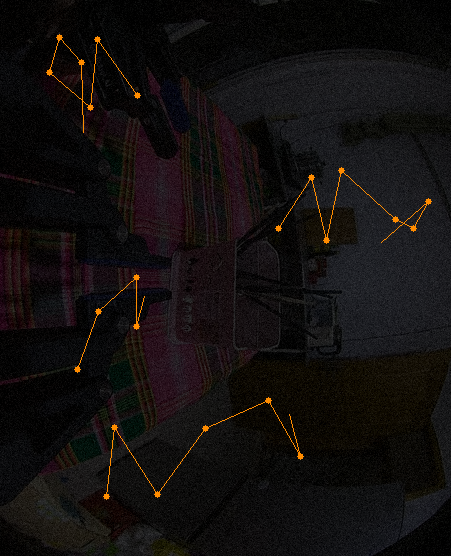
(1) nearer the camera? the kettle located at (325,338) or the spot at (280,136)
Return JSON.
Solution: {"answer": "kettle located at (325,338)"}
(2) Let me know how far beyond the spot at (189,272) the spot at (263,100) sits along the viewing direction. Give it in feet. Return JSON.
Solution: {"answer_ft": 2.6}
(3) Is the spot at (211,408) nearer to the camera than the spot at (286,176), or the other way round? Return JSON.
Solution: {"answer": "spot at (286,176)"}
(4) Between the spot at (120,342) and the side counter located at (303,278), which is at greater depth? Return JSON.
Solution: {"answer": "side counter located at (303,278)"}
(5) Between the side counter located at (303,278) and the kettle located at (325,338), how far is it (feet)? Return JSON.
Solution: {"answer_ft": 1.4}
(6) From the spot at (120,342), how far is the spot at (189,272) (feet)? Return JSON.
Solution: {"answer_ft": 0.8}
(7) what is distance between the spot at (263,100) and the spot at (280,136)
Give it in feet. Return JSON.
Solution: {"answer_ft": 1.4}
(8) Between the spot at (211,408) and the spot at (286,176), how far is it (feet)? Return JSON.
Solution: {"answer_ft": 6.1}
